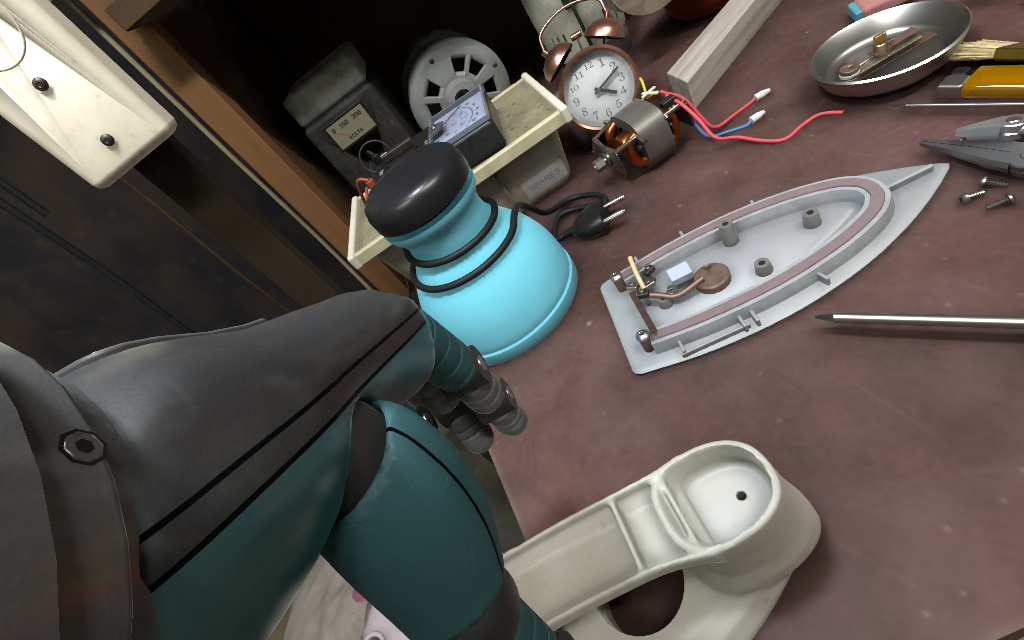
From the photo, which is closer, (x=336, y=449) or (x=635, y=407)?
(x=336, y=449)

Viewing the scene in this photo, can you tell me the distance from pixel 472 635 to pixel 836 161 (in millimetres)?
359

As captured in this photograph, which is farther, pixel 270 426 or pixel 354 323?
pixel 354 323

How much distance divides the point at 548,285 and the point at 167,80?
412mm

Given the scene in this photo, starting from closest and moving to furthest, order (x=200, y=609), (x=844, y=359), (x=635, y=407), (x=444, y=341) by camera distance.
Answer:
(x=200, y=609), (x=444, y=341), (x=844, y=359), (x=635, y=407)

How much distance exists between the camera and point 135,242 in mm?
1027

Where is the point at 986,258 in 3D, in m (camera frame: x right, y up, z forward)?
(0.227, 0.029, 0.240)

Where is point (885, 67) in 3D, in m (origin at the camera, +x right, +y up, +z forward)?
(0.261, 0.176, 0.350)

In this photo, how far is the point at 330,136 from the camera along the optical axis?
1.896 ft

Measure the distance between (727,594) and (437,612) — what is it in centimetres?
15.1

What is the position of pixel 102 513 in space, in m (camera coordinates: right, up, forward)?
(-0.037, -0.017, 0.045)

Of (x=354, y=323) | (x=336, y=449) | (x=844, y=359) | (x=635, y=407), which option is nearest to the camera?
(x=336, y=449)

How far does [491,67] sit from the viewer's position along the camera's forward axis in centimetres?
60.7

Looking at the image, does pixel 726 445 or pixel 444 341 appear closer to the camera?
pixel 444 341

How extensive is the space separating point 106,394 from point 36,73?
1.094ft

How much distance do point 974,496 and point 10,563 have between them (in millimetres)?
264

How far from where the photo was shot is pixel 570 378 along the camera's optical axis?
1.083 feet

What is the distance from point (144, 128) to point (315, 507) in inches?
13.19

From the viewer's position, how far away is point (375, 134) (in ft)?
1.94

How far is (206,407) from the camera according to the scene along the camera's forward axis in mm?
62

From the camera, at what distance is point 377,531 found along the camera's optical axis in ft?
0.27

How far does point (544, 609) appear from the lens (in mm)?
192

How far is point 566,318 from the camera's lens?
369 millimetres
